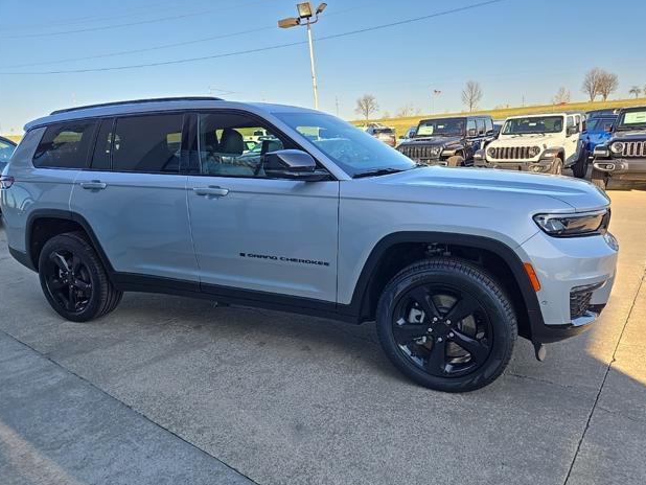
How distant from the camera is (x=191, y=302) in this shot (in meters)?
4.81

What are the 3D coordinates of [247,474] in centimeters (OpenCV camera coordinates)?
(-36, 110, 231)

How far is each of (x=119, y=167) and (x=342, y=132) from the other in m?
1.81

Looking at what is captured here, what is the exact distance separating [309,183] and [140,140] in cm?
162

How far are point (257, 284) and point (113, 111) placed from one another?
6.44ft

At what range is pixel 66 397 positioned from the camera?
3.08 meters

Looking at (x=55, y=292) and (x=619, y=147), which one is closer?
(x=55, y=292)

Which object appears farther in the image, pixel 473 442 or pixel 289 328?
pixel 289 328

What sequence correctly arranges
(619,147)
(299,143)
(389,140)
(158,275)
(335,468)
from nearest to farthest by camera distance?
(335,468), (299,143), (158,275), (619,147), (389,140)

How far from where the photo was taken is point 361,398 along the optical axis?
2936 mm

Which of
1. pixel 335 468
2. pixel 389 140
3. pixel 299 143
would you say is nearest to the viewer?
pixel 335 468

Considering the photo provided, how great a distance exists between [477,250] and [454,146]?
1076 centimetres

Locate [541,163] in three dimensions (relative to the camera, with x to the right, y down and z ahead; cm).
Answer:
(503, -181, 1110)

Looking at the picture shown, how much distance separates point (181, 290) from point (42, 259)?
1518mm

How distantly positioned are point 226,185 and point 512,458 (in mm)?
2394

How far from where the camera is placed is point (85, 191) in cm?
403

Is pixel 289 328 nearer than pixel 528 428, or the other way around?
pixel 528 428

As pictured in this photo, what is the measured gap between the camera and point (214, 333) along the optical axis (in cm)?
399

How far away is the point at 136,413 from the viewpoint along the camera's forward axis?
287cm

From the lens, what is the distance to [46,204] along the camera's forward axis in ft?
13.9

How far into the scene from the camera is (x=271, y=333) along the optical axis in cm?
395

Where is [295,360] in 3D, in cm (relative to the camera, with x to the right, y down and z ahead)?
(-20, 84, 348)

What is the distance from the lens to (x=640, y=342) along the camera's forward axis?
3.52 metres
